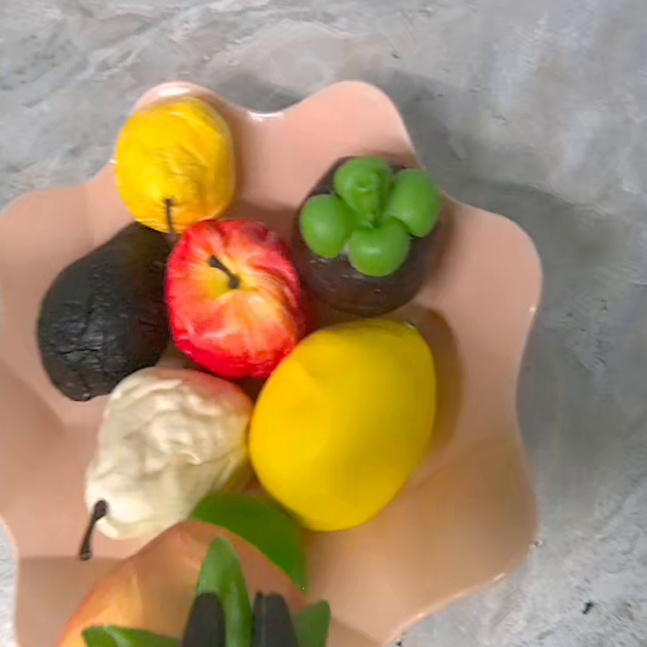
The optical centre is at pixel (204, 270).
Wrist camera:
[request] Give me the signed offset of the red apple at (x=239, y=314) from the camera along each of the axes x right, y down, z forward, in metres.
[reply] (0.001, 0.016, 0.248)
